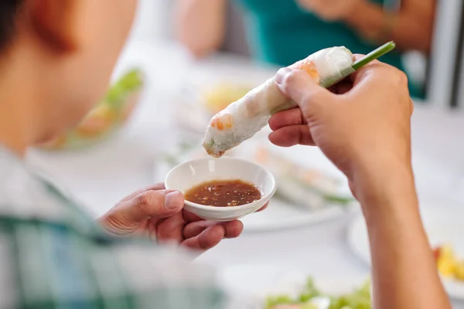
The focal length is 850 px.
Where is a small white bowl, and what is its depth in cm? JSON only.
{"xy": [221, 172], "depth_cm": 65.6}
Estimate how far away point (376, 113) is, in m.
0.55
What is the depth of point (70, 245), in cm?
46.4
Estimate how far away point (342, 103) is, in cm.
54.3
